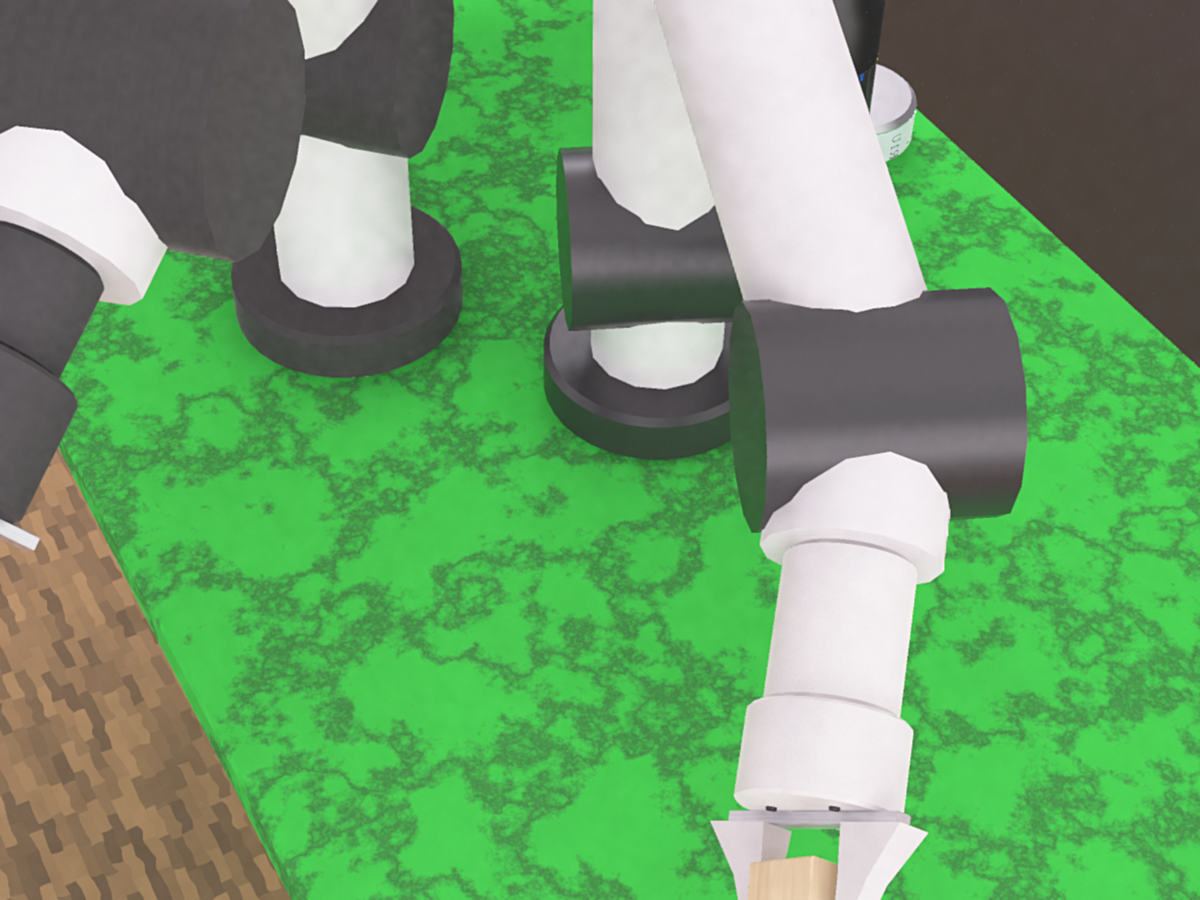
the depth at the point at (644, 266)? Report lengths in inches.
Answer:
43.9 in
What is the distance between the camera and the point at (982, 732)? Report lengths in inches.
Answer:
42.1 in
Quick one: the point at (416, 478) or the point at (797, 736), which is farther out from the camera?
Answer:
The point at (416, 478)
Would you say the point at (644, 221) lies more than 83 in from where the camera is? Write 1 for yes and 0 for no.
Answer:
0
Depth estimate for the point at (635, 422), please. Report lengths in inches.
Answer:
46.4 in
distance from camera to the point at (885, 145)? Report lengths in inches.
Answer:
54.7 in
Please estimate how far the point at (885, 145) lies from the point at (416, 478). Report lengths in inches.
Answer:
16.8 in
